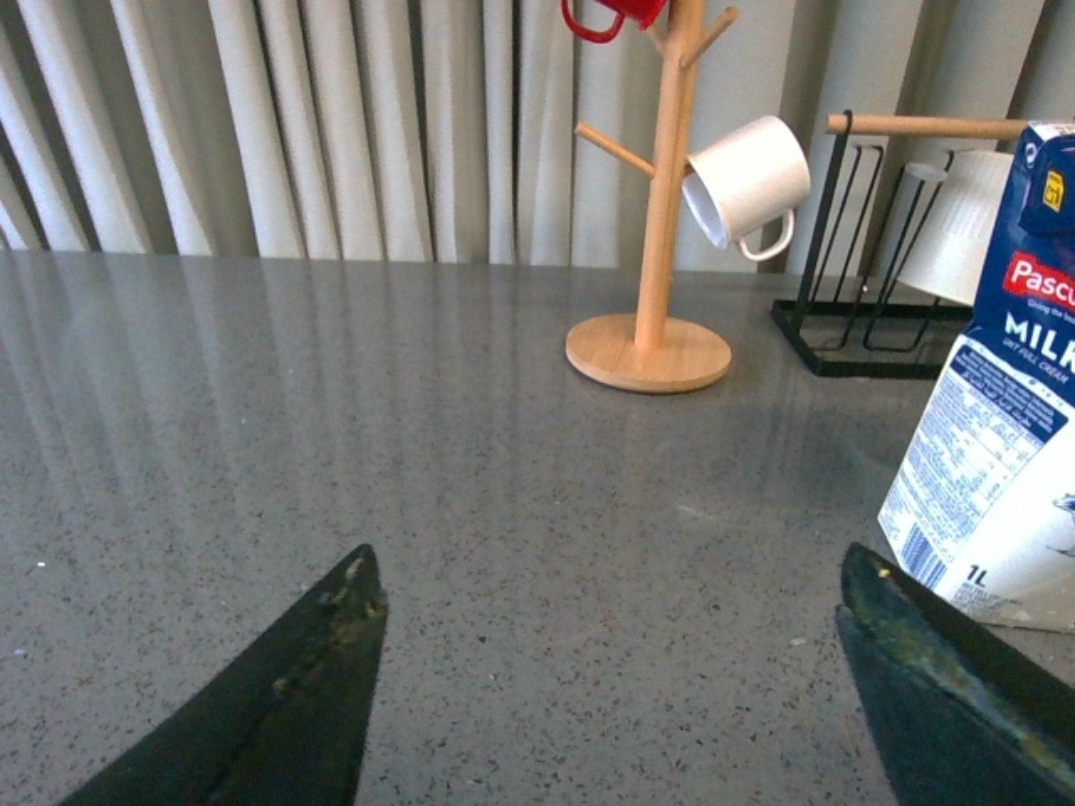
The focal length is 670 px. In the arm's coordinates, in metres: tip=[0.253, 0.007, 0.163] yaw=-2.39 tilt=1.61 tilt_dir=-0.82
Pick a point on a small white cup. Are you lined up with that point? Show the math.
Small white cup: at (748, 180)
Going straight down, the gripper lands: below the picture
Error right in the picture ≈ 0.129 m
Error up in the picture ≈ 0.377 m
Picture right, in the arm's axes = (cos(yaw), sin(yaw)) = (cos(-2.39), sin(-2.39)) = (-0.731, -0.683)
Picture up, in the arm's axes = (-sin(yaw), cos(yaw)) = (0.683, -0.731)
Move = error right * picture right + error up * picture up = 0.129 * (-0.731, -0.683) + 0.377 * (0.683, -0.731) = (0.163, -0.364) m
Target = tip + move = (0.253, 0.007) + (0.163, -0.364) = (0.416, -0.357) m
Length of the move = sqrt(0.163^2 + (-0.364)^2) = 0.399 m
Lined up (within 0.02 m)? 0.399 >= 0.02, so no
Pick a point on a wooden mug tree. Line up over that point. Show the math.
Wooden mug tree: at (644, 351)
Going straight down, the gripper lands: below the picture
Error right in the picture ≈ 0.077 m
Error up in the picture ≈ 0.393 m
Picture right, in the arm's axes = (cos(yaw), sin(yaw)) = (cos(-2.39), sin(-2.39)) = (-0.731, -0.683)
Picture up, in the arm's axes = (-sin(yaw), cos(yaw)) = (0.683, -0.731)
Move = error right * picture right + error up * picture up = 0.077 * (-0.731, -0.683) + 0.393 * (0.683, -0.731) = (0.212, -0.340) m
Target = tip + move = (0.253, 0.007) + (0.212, -0.340) = (0.465, -0.333) m
Length of the move = sqrt(0.212^2 + (-0.340)^2) = 0.401 m
Lined up already (within 0.02 m)? 0.401 >= 0.02, so no
